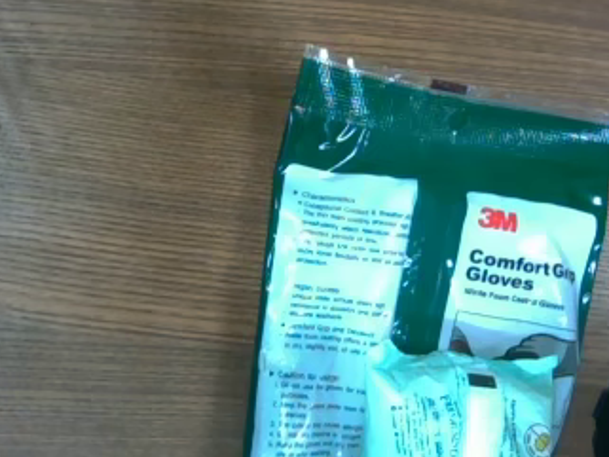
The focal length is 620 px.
### does the camera sit more than 30 cm from the surface at (549, 323)
no

### Estimate the camera's range to the surface at (107, 42). In centimetres, please. Tell me briefly.
About 23.5 cm.

### what is distance of the surface at (306, 211) to the camera
In centimetres, please. Answer in a sentence.
It's 23.2 cm away.

### Estimate how far from the lens the surface at (143, 304) is. In centimetres, please. Answer in a sentence.
The surface at (143, 304) sits about 23.8 cm away.

### Checking: how far is the surface at (253, 412) from my camera right now? In centimetres, please. Tell me briefly.
Somewhere near 22.9 cm.

